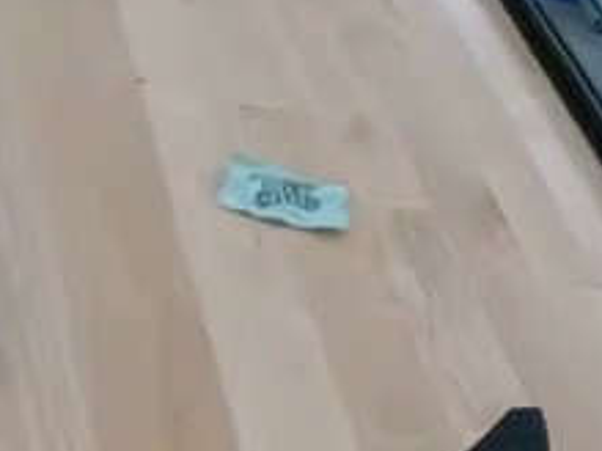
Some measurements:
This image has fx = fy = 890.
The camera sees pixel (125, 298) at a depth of 36.0 cm.
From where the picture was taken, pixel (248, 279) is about 38.9 cm away.
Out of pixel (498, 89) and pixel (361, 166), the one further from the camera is pixel (498, 89).
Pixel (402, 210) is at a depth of 46.2 cm.
